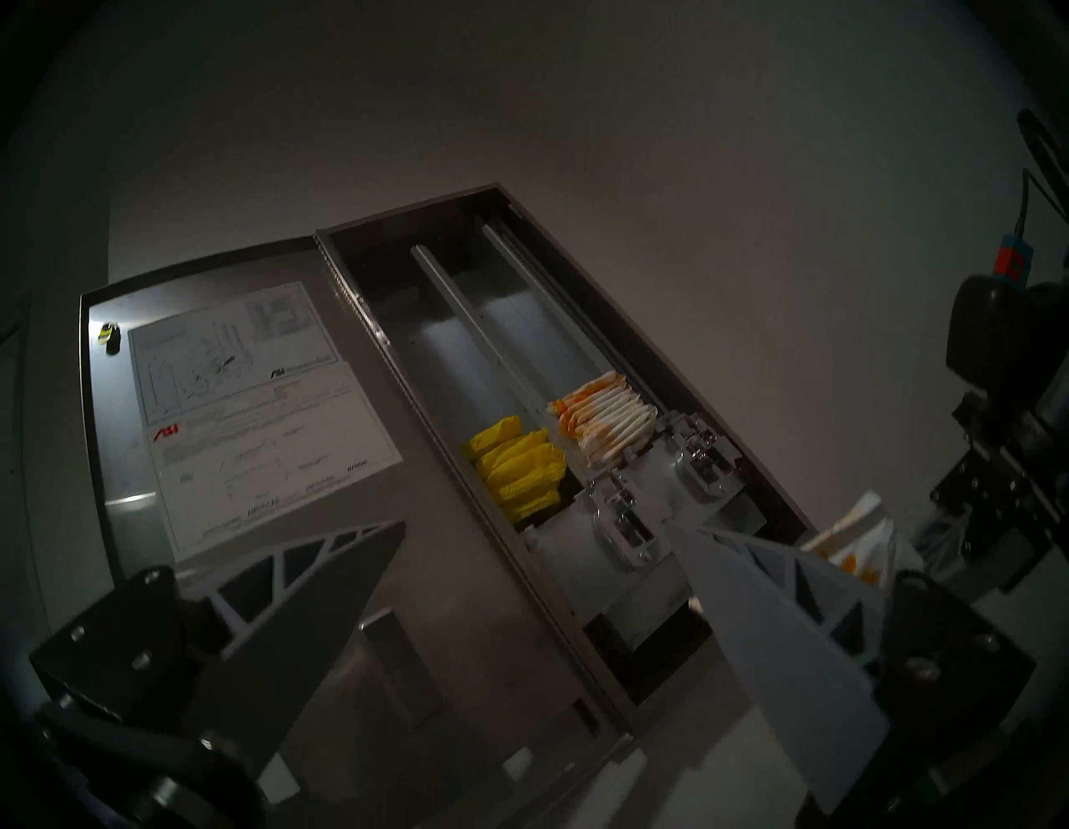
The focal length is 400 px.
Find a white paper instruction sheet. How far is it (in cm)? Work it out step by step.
Position in the image: (265, 444)
Endpoints: (149, 448), (342, 361)
Apparent size = sqrt((342 - 149)^2 + (448 - 361)^2) = 212 px
True size ≈ 20.2 cm
Distance from the camera = focal length * true size / apparent size = 400 * 20.2 / 212 = 38.1 cm
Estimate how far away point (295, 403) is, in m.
0.39
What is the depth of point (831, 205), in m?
0.50
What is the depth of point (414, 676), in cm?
29.4
